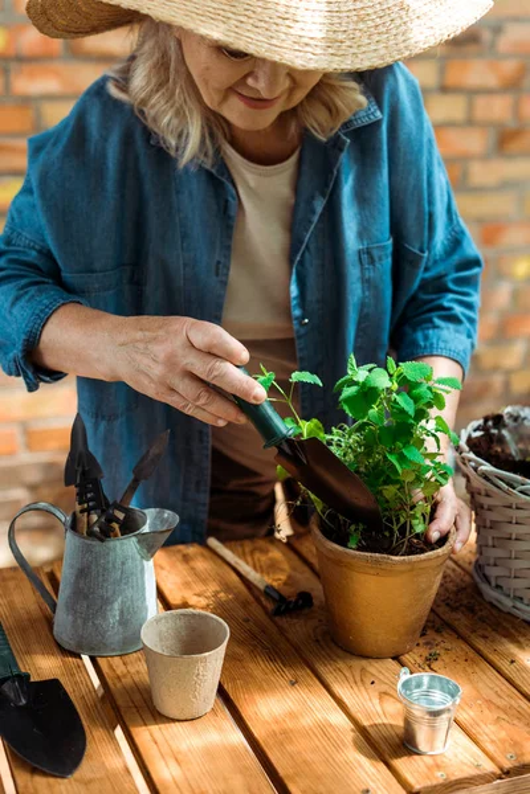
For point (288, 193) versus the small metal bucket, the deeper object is point (288, 193).
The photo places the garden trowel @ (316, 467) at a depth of 1.70 m.
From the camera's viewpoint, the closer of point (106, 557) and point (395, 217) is point (106, 557).
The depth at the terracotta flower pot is 1.72 m.
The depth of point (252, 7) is 1.67 m.
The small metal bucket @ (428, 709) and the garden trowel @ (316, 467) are 0.31 m apart.
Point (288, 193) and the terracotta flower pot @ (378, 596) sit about 0.66 m from each other.
